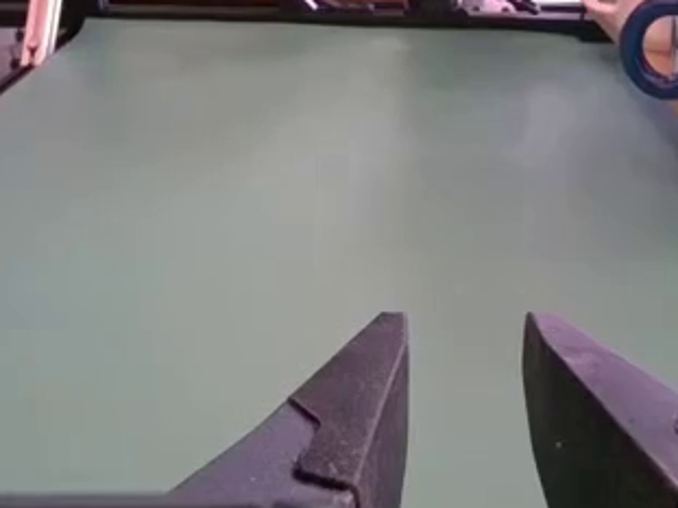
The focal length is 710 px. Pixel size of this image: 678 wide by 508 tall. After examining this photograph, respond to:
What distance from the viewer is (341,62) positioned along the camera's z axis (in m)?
0.613

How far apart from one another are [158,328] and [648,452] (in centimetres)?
29.1

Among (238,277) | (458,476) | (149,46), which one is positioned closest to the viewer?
(458,476)

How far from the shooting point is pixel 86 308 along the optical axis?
34.5 cm

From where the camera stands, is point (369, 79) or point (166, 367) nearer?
point (166, 367)

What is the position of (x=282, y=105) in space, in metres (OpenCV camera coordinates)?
(-0.041, -0.111, 0.535)

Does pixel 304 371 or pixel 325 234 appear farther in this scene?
pixel 325 234

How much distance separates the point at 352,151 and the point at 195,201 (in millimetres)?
112

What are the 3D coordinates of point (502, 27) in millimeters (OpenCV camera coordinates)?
(167, -232, 704)

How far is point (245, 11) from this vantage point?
0.745m

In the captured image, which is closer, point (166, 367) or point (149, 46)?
point (166, 367)

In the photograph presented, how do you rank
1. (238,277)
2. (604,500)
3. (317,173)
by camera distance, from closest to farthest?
(604,500) → (238,277) → (317,173)

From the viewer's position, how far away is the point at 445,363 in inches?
12.14

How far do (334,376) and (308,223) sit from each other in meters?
0.321

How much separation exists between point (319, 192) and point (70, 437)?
20.3 cm

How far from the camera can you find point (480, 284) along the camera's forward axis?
35.3 centimetres

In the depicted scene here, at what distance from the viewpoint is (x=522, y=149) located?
0.477 meters

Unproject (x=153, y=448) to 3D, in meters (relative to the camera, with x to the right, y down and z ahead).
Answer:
(-0.069, 0.073, 0.276)

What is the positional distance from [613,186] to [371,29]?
34.4 cm

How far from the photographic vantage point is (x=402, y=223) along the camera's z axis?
15.72 inches

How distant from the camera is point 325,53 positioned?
24.97 inches

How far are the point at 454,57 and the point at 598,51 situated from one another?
146mm

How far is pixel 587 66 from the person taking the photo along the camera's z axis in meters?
0.613
